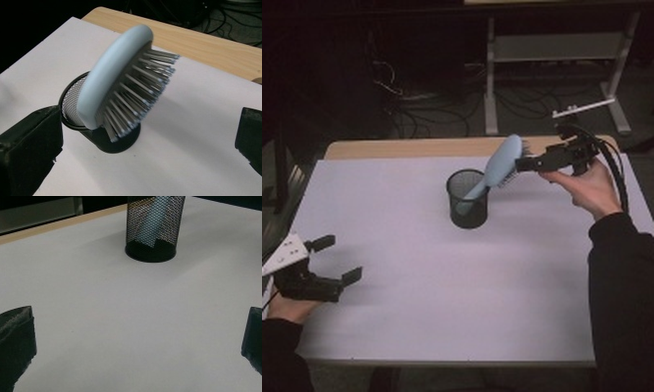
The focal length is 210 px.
How far into the scene is the cup @ [152, 228], counting from the camera? (Unit: cm) Answer in a sentence.
Answer: Looking through the camera, the cup @ [152, 228] is about 29.7 cm away.
Looking at this photo, what's the depth of the spot at [173, 331]? (Unit: cm) Answer in a sentence.
Answer: The depth at the spot at [173, 331] is 21.4 cm.
Depth-wise, the spot at [52, 355] or the spot at [85, 277]: which comes first? Answer in a sentence.
Answer: Comparing how far the spot at [52, 355] and the spot at [85, 277] are from the camera, the nearer is the spot at [52, 355].
The spot at [205, 371] from the cup @ [152, 228], distance? (Unit: cm) Answer in a sentence.
Answer: The direct distance between the spot at [205, 371] and the cup @ [152, 228] works out to 19.8 cm.
Which is further into the scene, the spot at [231, 303] or the spot at [205, 371]? Answer in a sentence.
Answer: Of the two, the spot at [231, 303] and the spot at [205, 371], the farther is the spot at [231, 303].
camera to the spot at [154, 343] distance pls
(Unit: cm) Answer in a sentence.
Answer: Seen from the camera, the spot at [154, 343] lies at a depth of 20.1 cm.
How far is the spot at [124, 367] from me, looking through this camera? (Unit: cm) Answer in a sentence.
Answer: The z-distance from the camera to the spot at [124, 367] is 17.7 cm.
Give me the direct distance from the spot at [173, 331] to the spot at [52, 355]. (Unit: cm) Answer in a sentence.
Answer: From the spot at [173, 331] to the spot at [52, 355] it is 11.7 cm.
